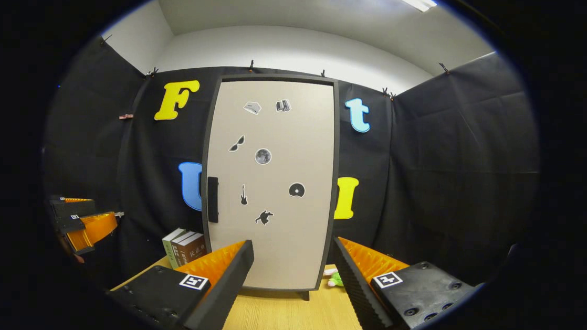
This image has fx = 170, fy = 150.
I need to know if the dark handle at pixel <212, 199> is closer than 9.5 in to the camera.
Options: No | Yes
No
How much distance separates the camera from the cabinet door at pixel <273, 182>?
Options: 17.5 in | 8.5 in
17.5 in
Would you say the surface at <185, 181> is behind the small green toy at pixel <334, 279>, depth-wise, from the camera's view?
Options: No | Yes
Yes
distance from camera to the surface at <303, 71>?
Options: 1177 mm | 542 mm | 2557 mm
1177 mm
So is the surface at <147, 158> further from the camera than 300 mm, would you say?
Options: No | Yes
Yes
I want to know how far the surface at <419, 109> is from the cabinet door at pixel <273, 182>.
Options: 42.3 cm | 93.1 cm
93.1 cm
